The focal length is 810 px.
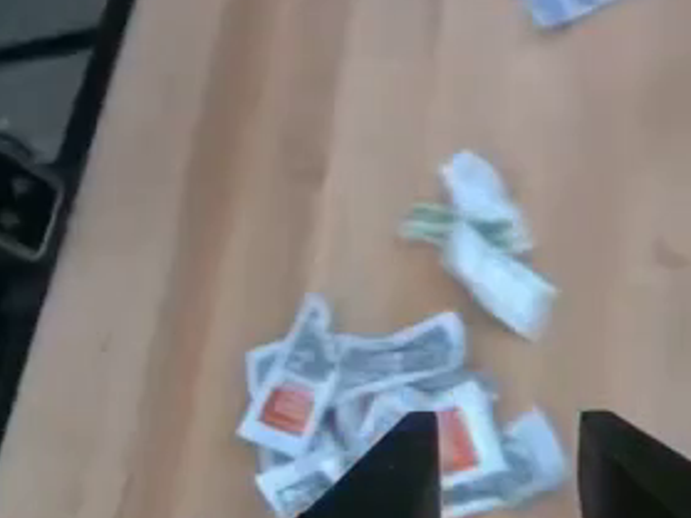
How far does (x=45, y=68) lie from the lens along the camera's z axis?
6.608 ft

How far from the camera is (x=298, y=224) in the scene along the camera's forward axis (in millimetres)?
357

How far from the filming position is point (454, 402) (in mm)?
274

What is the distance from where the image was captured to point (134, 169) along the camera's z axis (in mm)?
416

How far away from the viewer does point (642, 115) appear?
1.022 feet

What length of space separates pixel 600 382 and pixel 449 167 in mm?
114

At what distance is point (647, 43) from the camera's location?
0.33m

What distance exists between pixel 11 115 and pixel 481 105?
184.1cm

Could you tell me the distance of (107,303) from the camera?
38.2 cm

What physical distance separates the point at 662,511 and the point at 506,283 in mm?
228

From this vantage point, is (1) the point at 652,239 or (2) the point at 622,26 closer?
(1) the point at 652,239

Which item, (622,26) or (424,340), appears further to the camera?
(622,26)

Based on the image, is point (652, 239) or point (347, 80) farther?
point (347, 80)

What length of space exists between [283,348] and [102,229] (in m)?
0.13

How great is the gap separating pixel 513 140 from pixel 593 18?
0.07 metres

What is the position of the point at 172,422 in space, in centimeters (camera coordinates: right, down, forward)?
(-7.0, 6.7, 33.6)

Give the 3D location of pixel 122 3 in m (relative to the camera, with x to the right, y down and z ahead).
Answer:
(-0.123, -0.143, 0.485)

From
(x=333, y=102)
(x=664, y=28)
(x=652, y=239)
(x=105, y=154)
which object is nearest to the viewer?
(x=652, y=239)

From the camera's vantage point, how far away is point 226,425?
0.33m

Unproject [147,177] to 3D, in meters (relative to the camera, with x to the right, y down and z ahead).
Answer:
(-0.094, -0.039, 0.410)

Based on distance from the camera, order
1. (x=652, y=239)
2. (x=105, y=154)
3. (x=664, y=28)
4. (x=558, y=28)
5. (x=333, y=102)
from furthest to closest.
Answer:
(x=105, y=154) → (x=333, y=102) → (x=558, y=28) → (x=664, y=28) → (x=652, y=239)

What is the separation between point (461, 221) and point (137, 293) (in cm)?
15.3

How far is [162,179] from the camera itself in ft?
1.33
